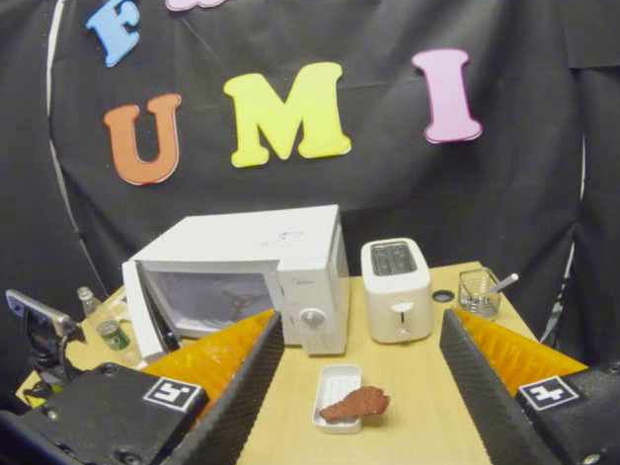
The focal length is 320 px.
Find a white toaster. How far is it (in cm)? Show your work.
Location: (397, 289)
Opposite edges: (365, 294), (430, 287)
Size in the image = √((430 − 365)² + (294 − 287)²) = 65 px
Actual size ≈ 11.4 cm
Distance = focal length × actual size ÷ size in the image = 320 × 11.4 ÷ 65 = 56.1 cm
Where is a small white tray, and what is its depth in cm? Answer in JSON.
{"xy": [336, 385], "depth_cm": 43.7}
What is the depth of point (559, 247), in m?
0.894
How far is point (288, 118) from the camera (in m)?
0.880
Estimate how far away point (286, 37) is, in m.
0.821
